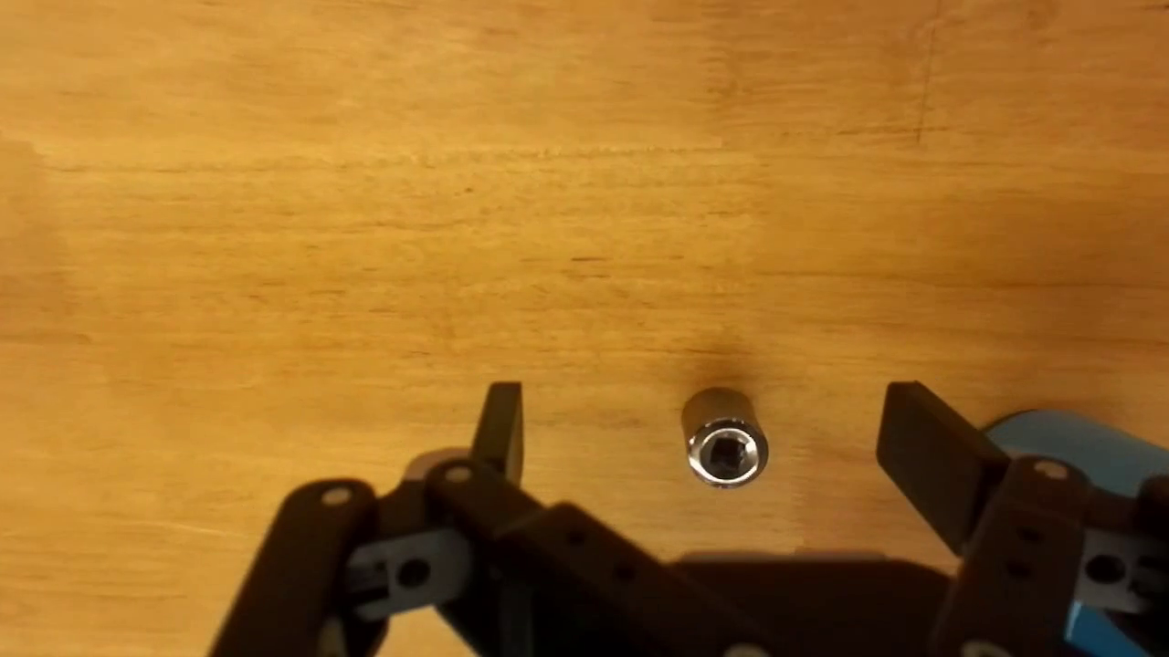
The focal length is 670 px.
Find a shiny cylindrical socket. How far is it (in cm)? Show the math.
Position in the image: (720, 425)
Edges: (717, 388), (733, 487)
Apparent span = sqrt((733 - 717)^2 + (487 - 388)^2) = 100 px
Real span: about 3.6 cm
Distance = focal length * real span / apparent span = 670 * 3.6 / 100 = 24.1 cm
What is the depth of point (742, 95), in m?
0.216
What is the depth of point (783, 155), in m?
0.220
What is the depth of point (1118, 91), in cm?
20.8
